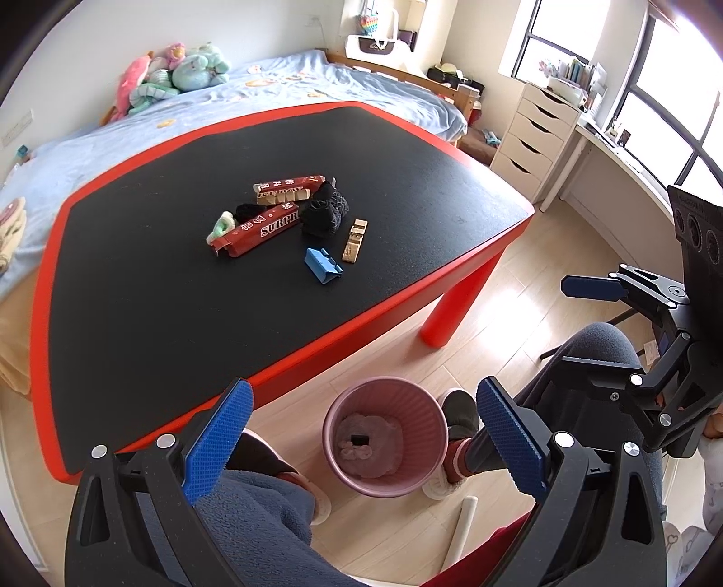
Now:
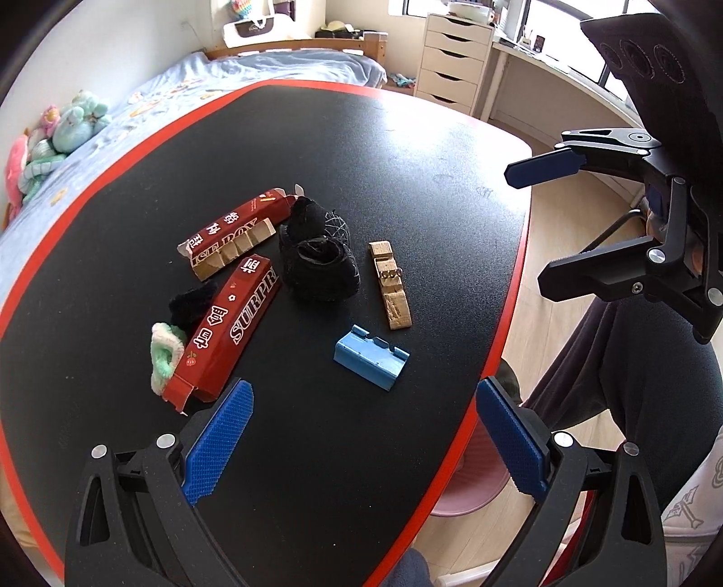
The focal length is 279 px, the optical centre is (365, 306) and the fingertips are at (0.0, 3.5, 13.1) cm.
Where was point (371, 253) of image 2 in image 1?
[353, 223]
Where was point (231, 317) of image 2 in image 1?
[265, 223]
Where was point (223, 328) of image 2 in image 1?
[259, 226]
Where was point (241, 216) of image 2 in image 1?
[295, 183]
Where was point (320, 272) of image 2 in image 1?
[315, 213]
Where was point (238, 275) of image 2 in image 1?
[279, 207]
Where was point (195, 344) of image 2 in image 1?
[241, 227]
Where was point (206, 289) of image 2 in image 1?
[259, 207]
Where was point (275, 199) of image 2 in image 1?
[317, 181]
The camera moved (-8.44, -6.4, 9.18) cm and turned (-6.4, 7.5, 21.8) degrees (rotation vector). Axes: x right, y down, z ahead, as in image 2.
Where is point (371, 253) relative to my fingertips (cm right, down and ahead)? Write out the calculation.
Match in image 1: (353, 223)
Lens distortion: small
Without the rotation = (353, 223) rotated by (6.4, -7.5, -21.8) degrees = (277, 205)
Parallax in x = 277 − 371 = -94 px
Pixels from centre = 277 − 365 = -88 px
Depth = (focal length × move right − pixels from centre × move ahead) / parallax = (279 × (-8.44) − (-88) × 9.18) / (-94) = (-2354.76 − (-807.84)) / (-94) = -1546.92 / (-94) = 16.5 cm
Right of the camera = (x − centre x) × depth / focal length = (371 − 365) × 16.5 / 279 = 0.4 cm
Down from the camera = (y − centre y) × depth / focal length = (253 − 306) × 16.5 / 279 = -3.1 cm
From the fingertips = (right, down, depth) − fingertips = (0.4, -3.1, 16.5) − (0.0, 3.5, 13.1) = (0.4, -6.6, 3.4) cm
Would the fingertips close on that exact spot? no
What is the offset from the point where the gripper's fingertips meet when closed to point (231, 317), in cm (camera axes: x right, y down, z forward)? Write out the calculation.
Match in image 1: (265, 223)
Lens distortion: too large to triangulate
Estimated depth ≈ 12.9 cm
Right of the camera ≈ -6.8 cm
Down from the camera ≈ 0.6 cm
From the fingertips = (right, down, depth) − fingertips = (-6.8, 0.6, 12.9) − (0.0, 3.5, 13.1) = (-6.8, -2.9, -0.2) cm
Would the fingertips close on that exact spot? no
